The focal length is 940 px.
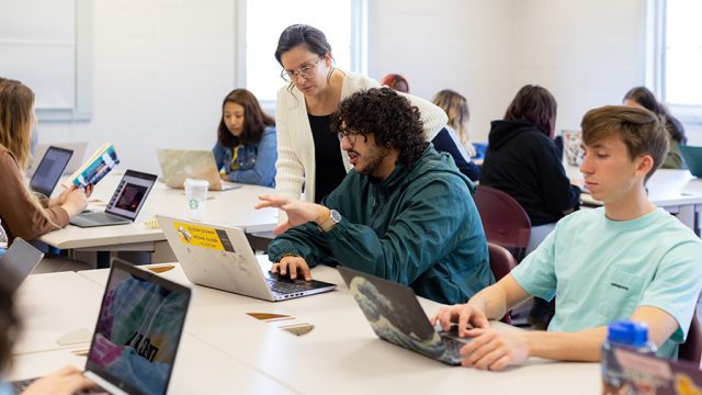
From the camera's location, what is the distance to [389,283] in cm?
179

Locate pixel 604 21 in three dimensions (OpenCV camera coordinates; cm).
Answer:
(192, -133, 711)

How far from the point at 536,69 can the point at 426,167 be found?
17.7ft

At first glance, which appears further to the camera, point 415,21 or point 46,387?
point 415,21

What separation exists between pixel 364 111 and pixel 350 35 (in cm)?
475

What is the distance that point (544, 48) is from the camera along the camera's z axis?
25.2 feet

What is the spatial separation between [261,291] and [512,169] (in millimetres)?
2343

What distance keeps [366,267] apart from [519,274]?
390 millimetres

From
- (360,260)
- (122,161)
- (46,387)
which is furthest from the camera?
(122,161)

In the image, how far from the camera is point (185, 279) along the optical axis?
2.63 metres

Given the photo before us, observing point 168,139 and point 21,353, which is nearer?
point 21,353

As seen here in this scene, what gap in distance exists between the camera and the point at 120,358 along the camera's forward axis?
66.6 inches

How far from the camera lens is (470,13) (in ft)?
25.2

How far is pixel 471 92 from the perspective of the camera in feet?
25.5

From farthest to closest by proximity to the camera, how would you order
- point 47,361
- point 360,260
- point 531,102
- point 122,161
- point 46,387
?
1. point 122,161
2. point 531,102
3. point 360,260
4. point 47,361
5. point 46,387

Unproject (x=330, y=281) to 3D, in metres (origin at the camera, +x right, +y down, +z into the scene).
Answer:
(-0.06, 0.23, 2.61)

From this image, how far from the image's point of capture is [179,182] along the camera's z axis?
4820 mm

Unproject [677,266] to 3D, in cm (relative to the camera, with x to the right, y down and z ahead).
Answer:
(67, 14, 192)

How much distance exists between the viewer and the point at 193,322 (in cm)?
220

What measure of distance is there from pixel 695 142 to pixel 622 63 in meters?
0.89

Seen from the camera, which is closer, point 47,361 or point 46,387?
point 46,387

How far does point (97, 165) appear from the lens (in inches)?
149

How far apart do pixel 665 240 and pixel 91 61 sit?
4752mm
